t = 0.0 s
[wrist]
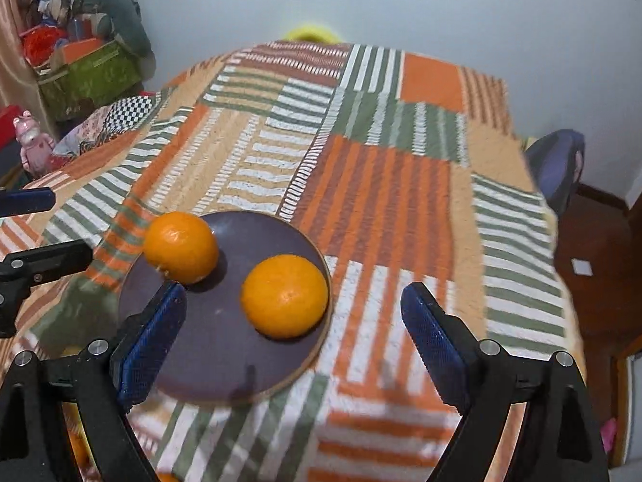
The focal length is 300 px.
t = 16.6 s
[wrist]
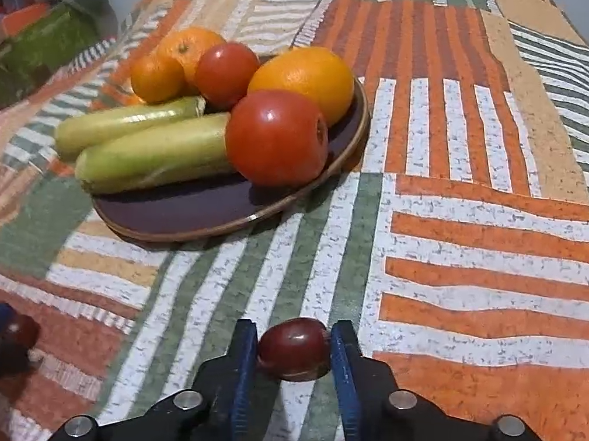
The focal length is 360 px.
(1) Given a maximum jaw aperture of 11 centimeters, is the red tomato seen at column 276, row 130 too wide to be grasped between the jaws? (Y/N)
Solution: N
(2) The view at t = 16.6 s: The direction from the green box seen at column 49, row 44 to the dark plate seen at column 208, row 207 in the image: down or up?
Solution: Down
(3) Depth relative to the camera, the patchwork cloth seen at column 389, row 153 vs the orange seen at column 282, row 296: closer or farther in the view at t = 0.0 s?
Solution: Farther
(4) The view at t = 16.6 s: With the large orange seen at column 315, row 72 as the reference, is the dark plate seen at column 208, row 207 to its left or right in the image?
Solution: Left
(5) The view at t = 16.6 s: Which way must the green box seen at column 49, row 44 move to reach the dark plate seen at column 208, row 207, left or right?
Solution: Right
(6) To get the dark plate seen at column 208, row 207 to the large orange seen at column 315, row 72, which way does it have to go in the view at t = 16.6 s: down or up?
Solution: Up
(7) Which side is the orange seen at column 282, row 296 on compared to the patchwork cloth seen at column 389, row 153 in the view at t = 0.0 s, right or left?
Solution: Left
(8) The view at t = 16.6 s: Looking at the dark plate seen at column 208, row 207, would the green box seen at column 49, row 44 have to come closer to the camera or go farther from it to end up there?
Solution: Closer
